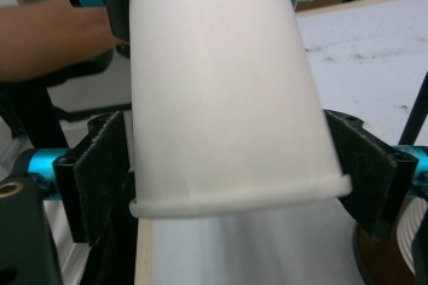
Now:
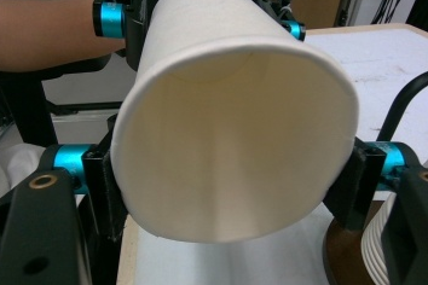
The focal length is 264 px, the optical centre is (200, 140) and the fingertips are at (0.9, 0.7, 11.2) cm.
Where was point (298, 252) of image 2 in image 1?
[325, 249]
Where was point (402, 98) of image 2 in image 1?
out of view
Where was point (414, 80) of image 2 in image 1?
out of view
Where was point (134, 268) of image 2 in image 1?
[151, 275]
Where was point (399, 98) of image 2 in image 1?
out of view
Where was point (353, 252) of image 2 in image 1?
[388, 244]
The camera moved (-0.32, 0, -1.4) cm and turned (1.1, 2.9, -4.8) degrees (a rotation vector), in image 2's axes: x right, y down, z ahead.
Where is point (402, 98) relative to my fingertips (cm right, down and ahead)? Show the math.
Match in image 1: out of view, so can't triangulate
Estimated depth ≈ 13.0 cm
Right of the camera ≈ 10.1 cm
Down from the camera ≈ -2.1 cm
Offset = (right, down, depth) - fingertips = (10.1, -2.1, 13.0) - (0.9, 0.7, 11.2) = (9.2, -2.8, 1.8) cm
Between the fingers? no
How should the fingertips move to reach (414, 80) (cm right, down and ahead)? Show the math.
Match in image 1: out of view, so can't triangulate
Estimated depth ≈ 12.6 cm
Right of the camera = (x - centre x) · depth / focal length = (414 - 200) · 12.6 / 264 = 10.2 cm
Down from the camera = (y - centre y) · depth / focal length = (80 - 140) · 12.6 / 264 = -2.9 cm
Offset = (right, down, depth) - fingertips = (10.2, -2.9, 12.6) - (0.9, 0.7, 11.2) = (9.3, -3.6, 1.4) cm
Between the fingers? no
